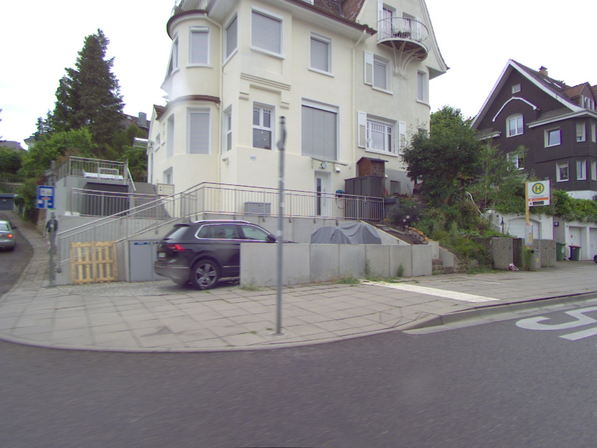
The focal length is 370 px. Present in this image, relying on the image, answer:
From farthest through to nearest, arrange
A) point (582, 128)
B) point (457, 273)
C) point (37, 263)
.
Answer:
point (582, 128) → point (37, 263) → point (457, 273)

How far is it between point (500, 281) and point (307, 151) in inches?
370

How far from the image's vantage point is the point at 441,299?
697 cm

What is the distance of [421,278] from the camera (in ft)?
33.3

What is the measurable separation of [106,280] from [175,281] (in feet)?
8.42

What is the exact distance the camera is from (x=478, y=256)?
14081mm

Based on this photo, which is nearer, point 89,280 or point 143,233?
point 89,280

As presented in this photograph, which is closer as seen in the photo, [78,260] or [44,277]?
[78,260]

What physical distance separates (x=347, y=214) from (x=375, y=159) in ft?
12.2

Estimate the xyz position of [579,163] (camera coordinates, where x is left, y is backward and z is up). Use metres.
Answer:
(-23.37, -32.09, 4.85)

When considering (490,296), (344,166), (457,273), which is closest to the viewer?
(490,296)

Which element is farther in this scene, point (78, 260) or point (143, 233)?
point (143, 233)

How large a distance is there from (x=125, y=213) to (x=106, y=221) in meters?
0.71

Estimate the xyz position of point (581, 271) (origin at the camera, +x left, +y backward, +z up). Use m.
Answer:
(-9.60, -13.05, -1.55)

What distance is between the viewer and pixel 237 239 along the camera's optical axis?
8.90 meters

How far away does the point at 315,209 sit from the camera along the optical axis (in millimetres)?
13880

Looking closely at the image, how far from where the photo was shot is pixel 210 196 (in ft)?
51.3

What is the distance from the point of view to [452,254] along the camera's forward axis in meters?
13.3

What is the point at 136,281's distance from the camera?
1018 centimetres

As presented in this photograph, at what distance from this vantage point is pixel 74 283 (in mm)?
9840

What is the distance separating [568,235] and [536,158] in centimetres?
1097

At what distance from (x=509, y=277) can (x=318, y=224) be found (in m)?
5.71

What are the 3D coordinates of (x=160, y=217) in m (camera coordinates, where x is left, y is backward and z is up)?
(5.38, -14.00, 0.25)
